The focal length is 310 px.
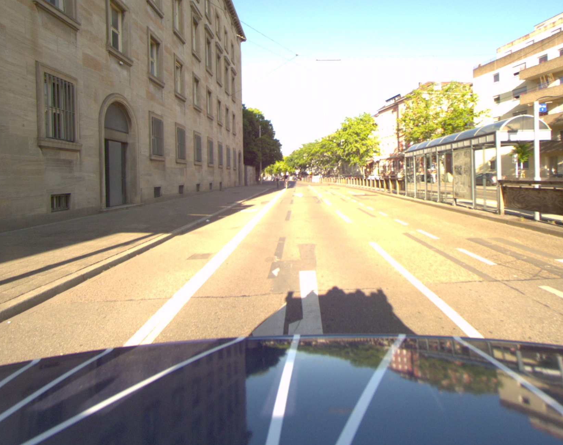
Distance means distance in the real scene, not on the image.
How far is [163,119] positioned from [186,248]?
11.8 meters

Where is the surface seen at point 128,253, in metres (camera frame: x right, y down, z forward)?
(-3.32, 0.63, 7.14)

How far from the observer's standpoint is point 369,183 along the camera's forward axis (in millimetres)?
26973

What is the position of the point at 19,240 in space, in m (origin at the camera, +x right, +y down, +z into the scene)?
(-6.32, 0.39, 8.02)

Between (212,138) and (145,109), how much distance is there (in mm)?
11707

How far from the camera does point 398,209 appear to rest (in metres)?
13.4

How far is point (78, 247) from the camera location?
299 inches

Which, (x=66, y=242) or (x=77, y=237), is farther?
(x=77, y=237)

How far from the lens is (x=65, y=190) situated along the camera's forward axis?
10.3 meters

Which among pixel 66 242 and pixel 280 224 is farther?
pixel 280 224

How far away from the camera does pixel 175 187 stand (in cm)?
1885

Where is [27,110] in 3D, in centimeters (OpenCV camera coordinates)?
(-697, -309, 858)

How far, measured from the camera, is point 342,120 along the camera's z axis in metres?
64.5

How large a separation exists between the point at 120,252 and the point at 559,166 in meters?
40.3

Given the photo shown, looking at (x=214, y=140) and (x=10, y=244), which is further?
(x=214, y=140)

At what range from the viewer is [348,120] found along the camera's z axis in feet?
214

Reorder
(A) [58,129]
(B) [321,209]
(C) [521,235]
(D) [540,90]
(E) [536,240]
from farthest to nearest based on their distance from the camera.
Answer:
(D) [540,90] > (B) [321,209] > (A) [58,129] > (C) [521,235] > (E) [536,240]

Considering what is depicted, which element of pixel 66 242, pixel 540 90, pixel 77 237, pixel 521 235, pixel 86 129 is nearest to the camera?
pixel 521 235

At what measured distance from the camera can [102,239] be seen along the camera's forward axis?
838 centimetres

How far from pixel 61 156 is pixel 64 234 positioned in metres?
2.87

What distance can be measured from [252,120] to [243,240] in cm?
5054

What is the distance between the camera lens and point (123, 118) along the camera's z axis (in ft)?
44.4

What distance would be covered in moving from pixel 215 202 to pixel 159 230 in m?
8.96
